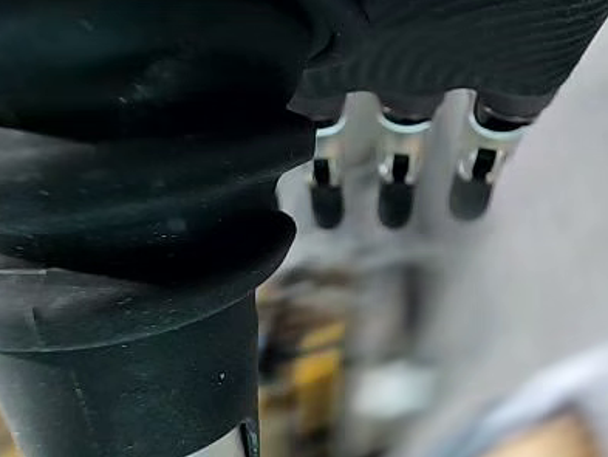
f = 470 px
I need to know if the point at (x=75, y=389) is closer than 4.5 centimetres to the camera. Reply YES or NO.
NO
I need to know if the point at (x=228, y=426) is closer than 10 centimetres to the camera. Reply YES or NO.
YES
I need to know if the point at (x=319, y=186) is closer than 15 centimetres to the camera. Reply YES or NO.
NO
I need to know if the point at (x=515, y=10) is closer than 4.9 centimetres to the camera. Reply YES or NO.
NO
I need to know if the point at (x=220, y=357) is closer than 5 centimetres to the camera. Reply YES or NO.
NO
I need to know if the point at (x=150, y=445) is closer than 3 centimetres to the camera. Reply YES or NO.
NO
